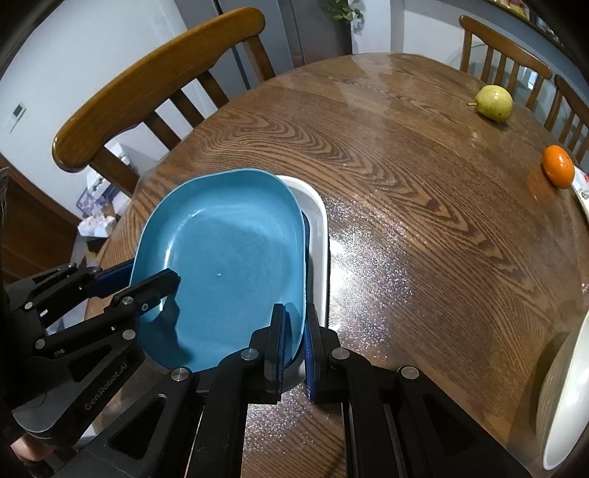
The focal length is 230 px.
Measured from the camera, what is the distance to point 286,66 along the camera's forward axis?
79.1 cm

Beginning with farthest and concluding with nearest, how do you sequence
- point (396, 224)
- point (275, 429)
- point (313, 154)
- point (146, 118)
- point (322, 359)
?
point (146, 118), point (313, 154), point (396, 224), point (275, 429), point (322, 359)

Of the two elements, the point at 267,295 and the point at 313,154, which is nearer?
the point at 267,295

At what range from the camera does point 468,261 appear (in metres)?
0.136

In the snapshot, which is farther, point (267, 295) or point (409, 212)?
point (409, 212)

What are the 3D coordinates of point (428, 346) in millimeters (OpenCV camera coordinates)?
(90, 62, 122)

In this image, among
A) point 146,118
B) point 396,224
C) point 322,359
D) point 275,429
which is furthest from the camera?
point 146,118

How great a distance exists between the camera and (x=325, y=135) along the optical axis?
208mm

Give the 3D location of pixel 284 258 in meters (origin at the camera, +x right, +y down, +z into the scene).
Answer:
(-0.005, 0.004, 0.143)

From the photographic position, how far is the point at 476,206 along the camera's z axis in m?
0.150

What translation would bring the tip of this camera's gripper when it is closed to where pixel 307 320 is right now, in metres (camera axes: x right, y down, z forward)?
(0.006, -0.003, -0.022)

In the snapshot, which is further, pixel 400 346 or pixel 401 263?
pixel 401 263

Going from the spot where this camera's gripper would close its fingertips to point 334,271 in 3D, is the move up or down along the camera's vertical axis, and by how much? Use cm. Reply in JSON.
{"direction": "up", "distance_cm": 2.3}

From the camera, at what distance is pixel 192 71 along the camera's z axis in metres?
0.274

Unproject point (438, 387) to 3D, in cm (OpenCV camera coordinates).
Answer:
(5.0, 4.6, 5.5)

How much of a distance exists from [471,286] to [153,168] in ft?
1.195

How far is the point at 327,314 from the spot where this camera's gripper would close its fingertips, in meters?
0.026

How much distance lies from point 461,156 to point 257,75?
0.417 metres

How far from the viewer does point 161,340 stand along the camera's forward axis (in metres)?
0.132

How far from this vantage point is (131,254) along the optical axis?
195 mm

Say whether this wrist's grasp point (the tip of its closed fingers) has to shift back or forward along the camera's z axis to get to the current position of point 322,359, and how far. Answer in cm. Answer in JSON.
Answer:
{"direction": "back", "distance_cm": 5.0}

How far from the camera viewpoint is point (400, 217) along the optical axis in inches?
6.29

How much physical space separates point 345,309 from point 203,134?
0.872 ft

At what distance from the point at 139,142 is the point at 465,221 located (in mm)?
1722

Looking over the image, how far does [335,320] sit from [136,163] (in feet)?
5.600

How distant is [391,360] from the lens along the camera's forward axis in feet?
0.406

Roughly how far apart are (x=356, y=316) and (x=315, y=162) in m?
0.136
